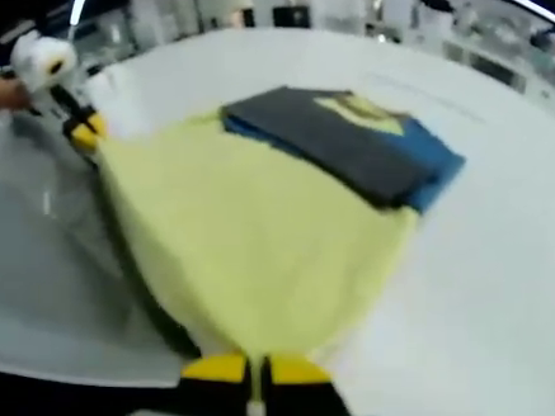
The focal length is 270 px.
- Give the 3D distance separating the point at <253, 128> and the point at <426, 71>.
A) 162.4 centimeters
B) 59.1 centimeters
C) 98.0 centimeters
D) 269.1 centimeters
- B) 59.1 centimeters
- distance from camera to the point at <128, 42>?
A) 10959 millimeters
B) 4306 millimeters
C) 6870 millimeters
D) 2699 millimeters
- B) 4306 millimeters
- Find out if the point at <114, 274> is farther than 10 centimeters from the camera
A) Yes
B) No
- A) Yes
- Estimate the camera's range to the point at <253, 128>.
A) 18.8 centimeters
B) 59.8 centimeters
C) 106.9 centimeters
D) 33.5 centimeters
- D) 33.5 centimeters
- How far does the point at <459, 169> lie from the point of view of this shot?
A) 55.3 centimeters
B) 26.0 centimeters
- B) 26.0 centimeters
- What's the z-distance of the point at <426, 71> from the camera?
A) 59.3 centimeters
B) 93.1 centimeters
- A) 59.3 centimeters
